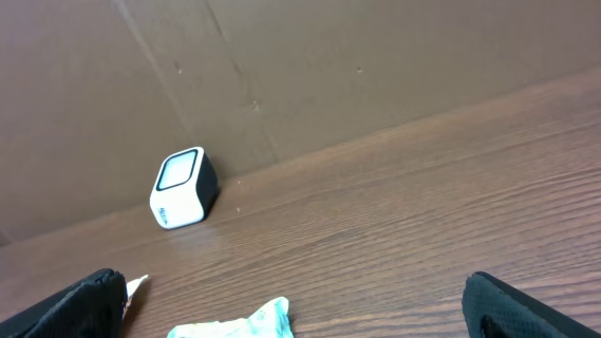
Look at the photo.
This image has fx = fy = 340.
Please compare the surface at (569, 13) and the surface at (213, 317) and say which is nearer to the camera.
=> The surface at (213, 317) sits closer.
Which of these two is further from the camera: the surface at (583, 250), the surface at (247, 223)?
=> The surface at (247, 223) sits farther back.
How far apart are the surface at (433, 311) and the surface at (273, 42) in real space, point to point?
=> I get 0.454 m.
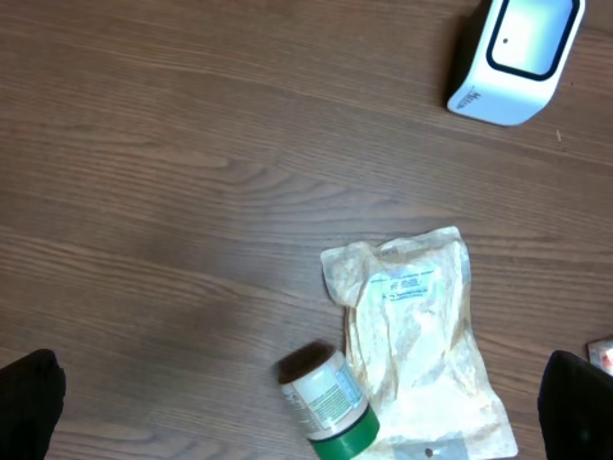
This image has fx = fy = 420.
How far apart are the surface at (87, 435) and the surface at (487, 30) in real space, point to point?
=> I get 0.555 m.
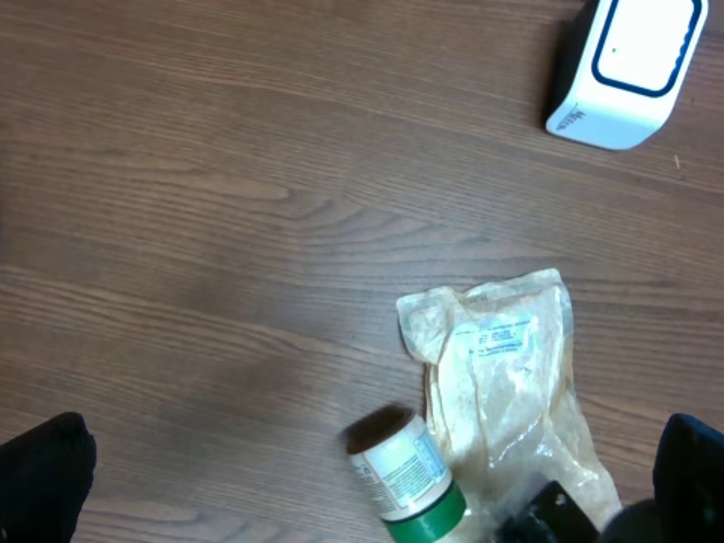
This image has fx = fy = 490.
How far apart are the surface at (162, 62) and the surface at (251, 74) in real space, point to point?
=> I get 0.080 m.
